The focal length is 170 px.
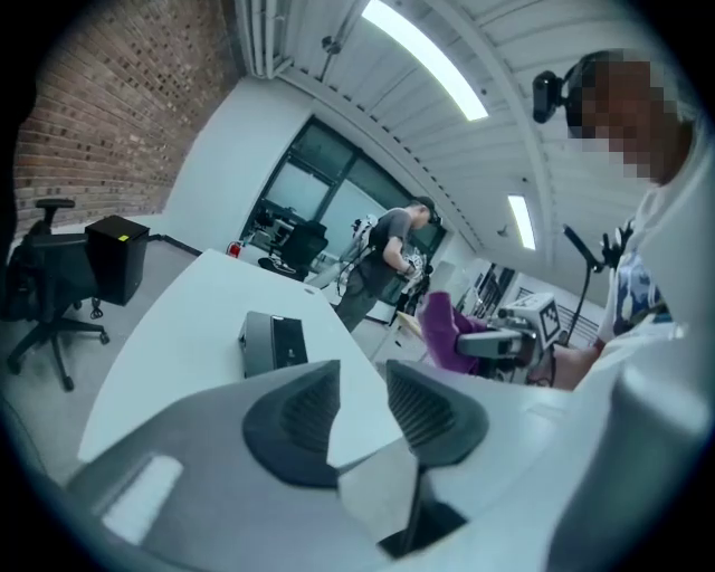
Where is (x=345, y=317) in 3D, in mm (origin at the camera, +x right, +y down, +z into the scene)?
(-89, 282, 1180)

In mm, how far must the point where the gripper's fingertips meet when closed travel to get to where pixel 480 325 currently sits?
213

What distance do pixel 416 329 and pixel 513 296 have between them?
20.010 ft

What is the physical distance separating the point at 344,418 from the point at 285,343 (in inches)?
7.33

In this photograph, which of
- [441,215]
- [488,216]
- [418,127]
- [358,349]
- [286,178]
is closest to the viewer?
[358,349]

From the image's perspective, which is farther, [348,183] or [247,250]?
[348,183]

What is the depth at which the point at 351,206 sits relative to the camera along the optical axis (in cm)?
261.7

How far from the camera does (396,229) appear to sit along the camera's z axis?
40.00 inches

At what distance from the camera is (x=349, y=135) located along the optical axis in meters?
2.088

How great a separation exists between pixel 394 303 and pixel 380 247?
287.5 centimetres

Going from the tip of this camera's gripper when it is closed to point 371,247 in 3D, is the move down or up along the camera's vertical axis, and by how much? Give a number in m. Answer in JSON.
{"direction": "up", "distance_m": 0.263}

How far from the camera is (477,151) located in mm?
1439

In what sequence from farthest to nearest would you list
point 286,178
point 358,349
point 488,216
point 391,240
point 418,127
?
point 488,216, point 286,178, point 418,127, point 391,240, point 358,349

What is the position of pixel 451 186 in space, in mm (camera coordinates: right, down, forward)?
(1547, -1532, 2373)

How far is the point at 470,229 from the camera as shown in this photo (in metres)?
3.263

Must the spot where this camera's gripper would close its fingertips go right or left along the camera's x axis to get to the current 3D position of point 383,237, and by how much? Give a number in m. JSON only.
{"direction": "right", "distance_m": 0.160}

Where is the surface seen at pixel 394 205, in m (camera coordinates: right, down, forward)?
(0.672, -1.352, 2.912)

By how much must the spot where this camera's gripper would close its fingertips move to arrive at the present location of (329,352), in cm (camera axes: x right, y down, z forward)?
(-9.2, 15.9, 34.5)

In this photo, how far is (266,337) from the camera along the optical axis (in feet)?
0.883

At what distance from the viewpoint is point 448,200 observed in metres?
2.792

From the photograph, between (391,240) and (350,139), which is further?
(350,139)

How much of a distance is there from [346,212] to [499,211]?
98.32 inches

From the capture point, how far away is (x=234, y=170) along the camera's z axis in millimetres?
1551

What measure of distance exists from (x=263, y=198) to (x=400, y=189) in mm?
2295

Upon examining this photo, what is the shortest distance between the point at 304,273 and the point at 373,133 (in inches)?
86.50

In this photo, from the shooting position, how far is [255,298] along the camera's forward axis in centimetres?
49.5

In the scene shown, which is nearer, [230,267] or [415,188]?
[230,267]
